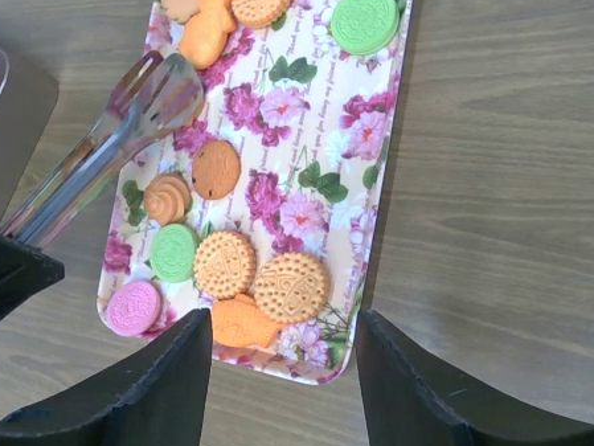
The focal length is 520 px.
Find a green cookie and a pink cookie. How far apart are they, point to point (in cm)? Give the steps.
Green cookie: pixel (365, 17), depth ≈ 33.1 cm
Pink cookie: pixel (134, 309), depth ≈ 38.7 cm
Offset in the image plane ≈ 25.3 cm
Depth offset = 38.7 - 33.1 = 5.6 cm
Straight-line distance = √(offset in the image plane² + depth offset²) = √(25.3² + 5.6²) = 25.9 cm
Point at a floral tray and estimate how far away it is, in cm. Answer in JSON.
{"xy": [304, 110], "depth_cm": 35.2}
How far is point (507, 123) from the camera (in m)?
0.297
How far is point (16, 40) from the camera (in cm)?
51.4
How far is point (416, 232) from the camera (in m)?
0.315
